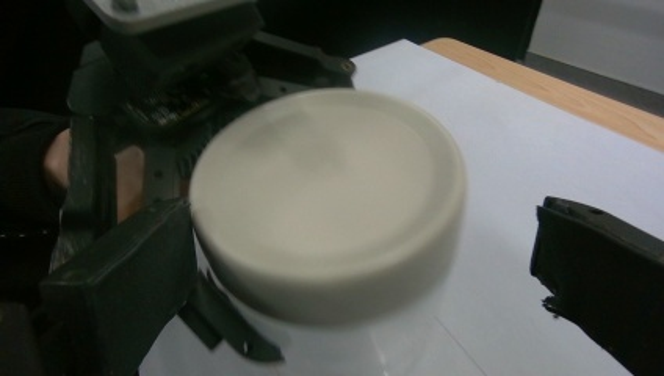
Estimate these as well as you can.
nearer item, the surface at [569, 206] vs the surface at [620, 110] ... the surface at [569, 206]
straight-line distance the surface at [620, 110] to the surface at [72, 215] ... 54.9 centimetres
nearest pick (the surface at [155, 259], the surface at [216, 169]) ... the surface at [155, 259]
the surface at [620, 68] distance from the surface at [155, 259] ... 194.2 centimetres
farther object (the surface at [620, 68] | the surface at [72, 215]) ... the surface at [620, 68]
